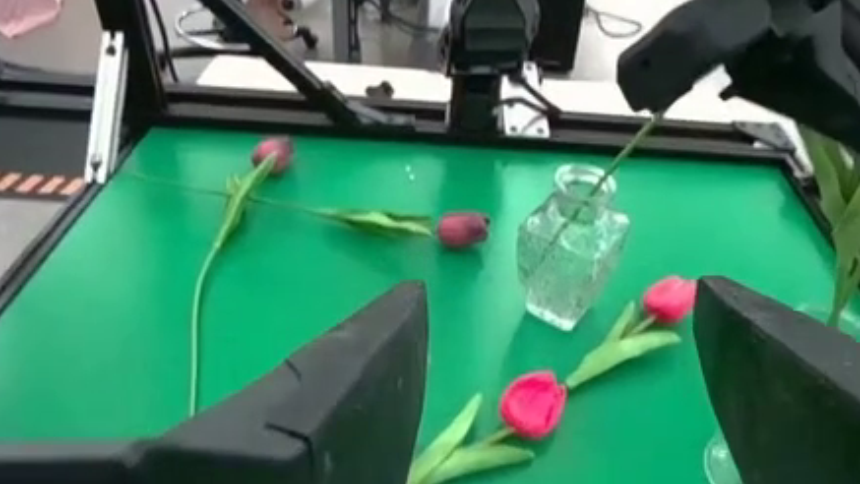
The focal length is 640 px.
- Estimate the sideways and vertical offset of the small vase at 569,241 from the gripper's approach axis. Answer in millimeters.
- It's 46 millimeters right and 133 millimeters down in the gripper's frame.
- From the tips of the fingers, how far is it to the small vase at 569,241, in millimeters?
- Close to 358 millimeters.
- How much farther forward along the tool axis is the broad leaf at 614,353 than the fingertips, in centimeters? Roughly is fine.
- About 32 centimeters, forward only.
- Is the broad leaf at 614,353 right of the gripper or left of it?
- Right, that's it.
